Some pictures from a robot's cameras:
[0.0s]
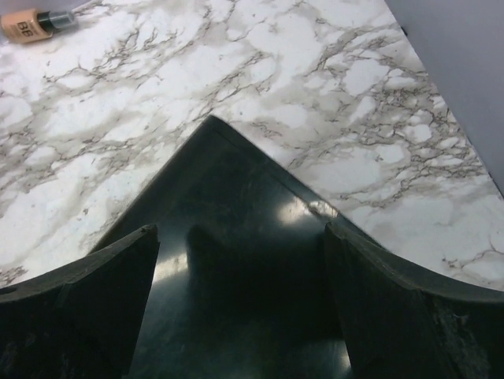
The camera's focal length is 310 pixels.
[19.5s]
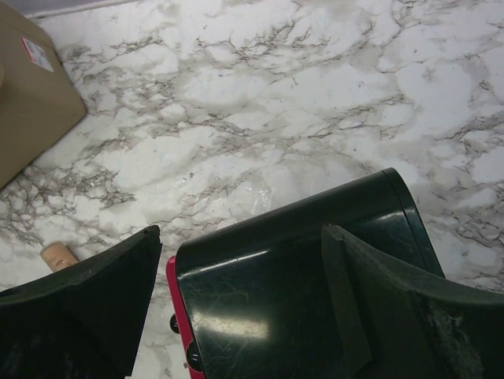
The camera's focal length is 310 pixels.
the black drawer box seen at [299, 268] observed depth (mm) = 220
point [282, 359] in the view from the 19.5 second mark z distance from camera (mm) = 221
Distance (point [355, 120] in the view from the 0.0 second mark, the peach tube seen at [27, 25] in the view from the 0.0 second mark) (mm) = 450
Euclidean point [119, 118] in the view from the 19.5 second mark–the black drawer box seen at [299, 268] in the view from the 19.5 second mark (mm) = 418
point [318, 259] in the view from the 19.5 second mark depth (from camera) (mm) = 217
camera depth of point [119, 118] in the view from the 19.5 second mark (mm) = 503
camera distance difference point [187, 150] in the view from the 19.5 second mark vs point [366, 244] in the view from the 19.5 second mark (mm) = 350
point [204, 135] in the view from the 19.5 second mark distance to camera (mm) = 456
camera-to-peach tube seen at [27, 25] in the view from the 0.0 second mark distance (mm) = 411
